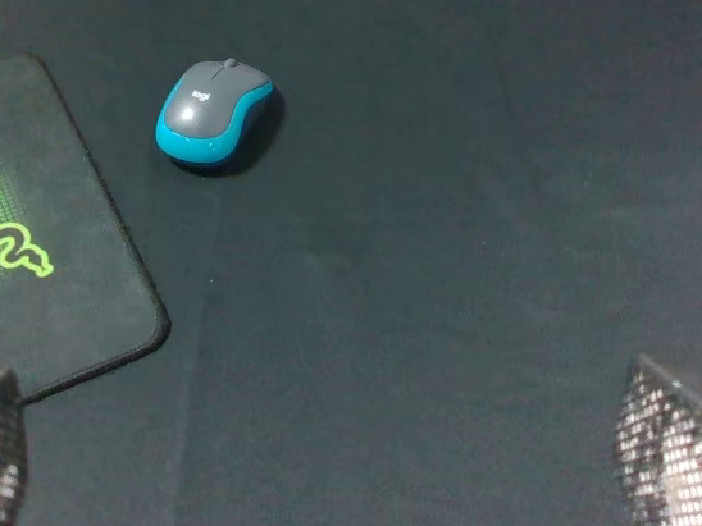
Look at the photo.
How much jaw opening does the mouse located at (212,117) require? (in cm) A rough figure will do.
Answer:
6 cm
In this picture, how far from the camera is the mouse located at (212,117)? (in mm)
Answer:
484 mm
